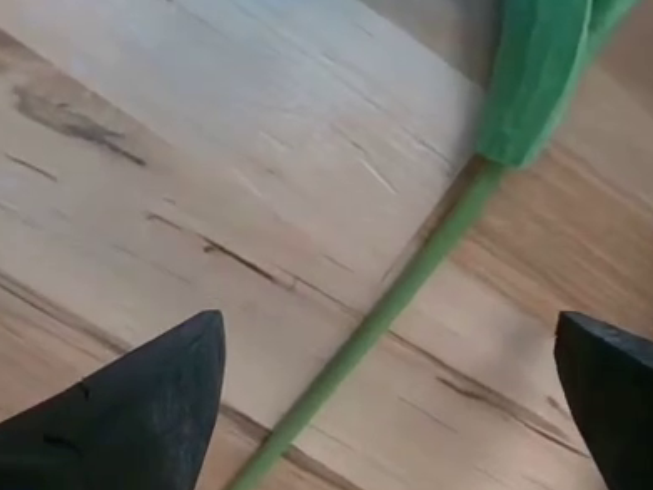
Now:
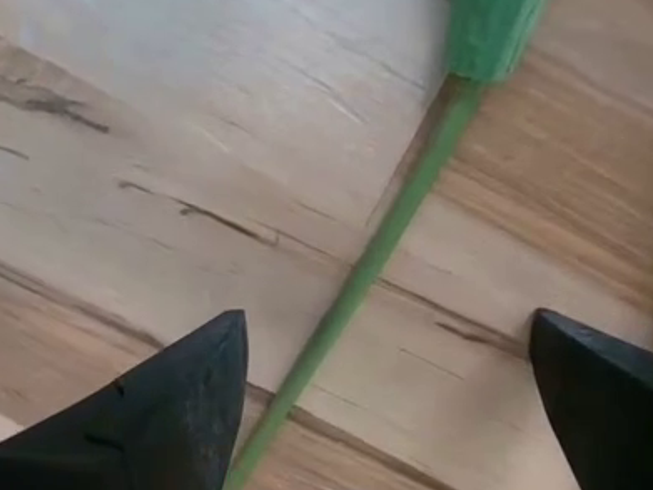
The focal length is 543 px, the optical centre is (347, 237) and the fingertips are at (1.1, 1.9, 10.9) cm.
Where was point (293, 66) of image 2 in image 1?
[334, 128]
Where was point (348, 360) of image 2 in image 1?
[348, 404]
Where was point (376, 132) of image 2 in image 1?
[403, 197]
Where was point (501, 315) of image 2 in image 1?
[498, 375]
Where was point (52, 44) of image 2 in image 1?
[102, 76]
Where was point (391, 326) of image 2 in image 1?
[393, 376]
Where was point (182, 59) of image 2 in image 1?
[229, 109]
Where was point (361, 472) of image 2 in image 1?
out of view
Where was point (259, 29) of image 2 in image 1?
[307, 90]
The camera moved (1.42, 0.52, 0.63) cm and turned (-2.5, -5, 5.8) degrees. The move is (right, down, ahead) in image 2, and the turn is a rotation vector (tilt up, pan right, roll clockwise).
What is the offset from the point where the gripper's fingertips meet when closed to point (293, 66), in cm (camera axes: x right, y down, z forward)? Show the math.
In image 1: (334, 128)
Lens distortion: small
Without the rotation = (334, 128) rotated by (2.5, 5, -5.8) degrees = (369, 103)
Parallax in x = 369 − 293 = 76 px
Pixels from centre = 369 − 347 = 22 px
Depth = (focal length × move right − pixels from centre × move ahead) / parallax = (543 × 1.42 − 22 × 0.63) / 76 = (771.06 − 13.86) / 76 = 757.2 / 76 = 10.0 cm
Right of the camera = (x − centre x) × depth / focal length = (293 − 347) × 10.0 / 543 = -1.0 cm
Down from the camera = (y − centre y) × depth / focal length = (66 − 237) × 10.0 / 543 = -3.1 cm
From the fingertips = (right, down, depth) − fingertips = (-1.0, -3.1, 10.0) − (1.1, 1.9, 10.9) = (-2.1, -5.0, -0.9) cm
Is that point where the fingertips would close? no
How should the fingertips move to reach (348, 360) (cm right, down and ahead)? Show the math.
In image 1: (348, 404)
Lens distortion: small
Without the rotation = (348, 404) rotated by (2.5, 5, -5.8) degrees = (411, 376)
Parallax in x = 411 − 348 = 63 px
Pixels from centre = 411 − 347 = 64 px
Depth = (focal length × move right − pixels from centre × move ahead) / parallax = (543 × 1.42 − 64 × 0.63) / 63 = (771.06 − 40.32) / 63 = 730.74 / 63 = 11.6 cm
Right of the camera = (x − centre x) × depth / focal length = (348 − 347) × 11.6 / 543 = 0.0 cm
Down from the camera = (y − centre y) × depth / focal length = (360 − 237) × 11.6 / 543 = 2.6 cm
From the fingertips = (right, down, depth) − fingertips = (0.0, 2.6, 11.6) − (1.1, 1.9, 10.9) = (-1.1, 0.7, 0.7) cm
Is that point where the fingertips would close? yes
